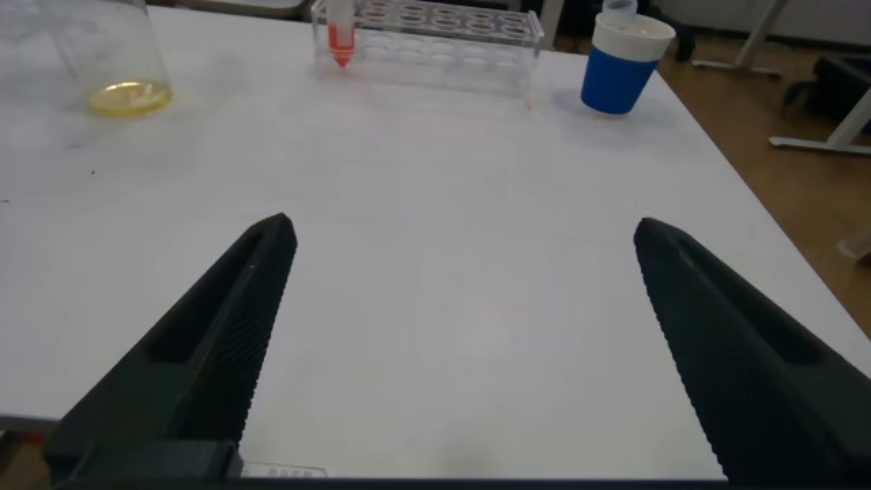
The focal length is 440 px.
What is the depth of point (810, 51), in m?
3.181
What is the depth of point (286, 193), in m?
0.351
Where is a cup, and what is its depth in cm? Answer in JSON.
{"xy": [630, 48], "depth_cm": 43.3}
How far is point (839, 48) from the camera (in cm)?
325.4
